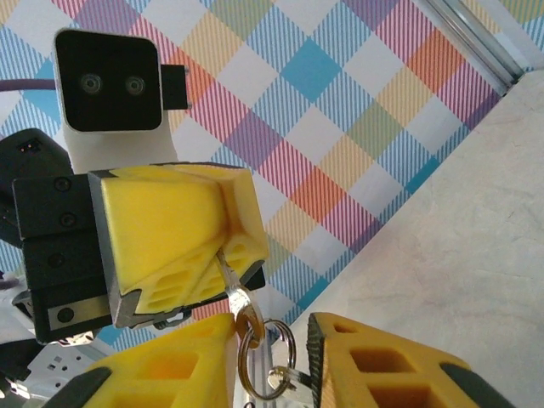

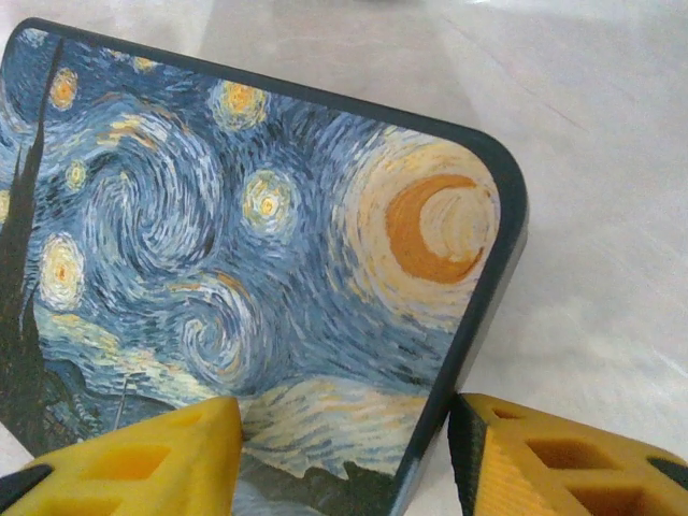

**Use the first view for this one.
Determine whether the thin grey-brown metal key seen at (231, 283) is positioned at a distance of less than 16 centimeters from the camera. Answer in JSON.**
{"answer": true}

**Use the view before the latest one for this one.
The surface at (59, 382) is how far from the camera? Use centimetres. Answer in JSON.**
{"answer_cm": 40.1}

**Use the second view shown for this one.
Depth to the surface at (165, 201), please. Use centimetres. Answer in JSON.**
{"answer_cm": 10.5}

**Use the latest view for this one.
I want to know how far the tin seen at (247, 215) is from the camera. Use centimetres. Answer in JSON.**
{"answer_cm": 9.3}

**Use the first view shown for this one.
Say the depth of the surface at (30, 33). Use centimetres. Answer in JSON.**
{"answer_cm": 60.7}

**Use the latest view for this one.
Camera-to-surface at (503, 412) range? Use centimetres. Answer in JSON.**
{"answer_cm": 8.1}

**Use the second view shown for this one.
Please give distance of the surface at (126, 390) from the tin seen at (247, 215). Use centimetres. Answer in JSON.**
{"answer_cm": 6.0}

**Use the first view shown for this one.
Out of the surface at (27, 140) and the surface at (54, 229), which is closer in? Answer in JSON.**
{"answer": "surface at (54, 229)"}

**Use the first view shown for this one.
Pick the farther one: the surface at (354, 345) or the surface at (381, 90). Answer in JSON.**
{"answer": "surface at (381, 90)"}

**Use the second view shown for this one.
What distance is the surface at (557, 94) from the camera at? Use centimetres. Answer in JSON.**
{"answer_cm": 13.5}

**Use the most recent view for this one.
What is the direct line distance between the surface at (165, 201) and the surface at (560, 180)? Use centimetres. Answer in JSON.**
{"answer_cm": 11.8}

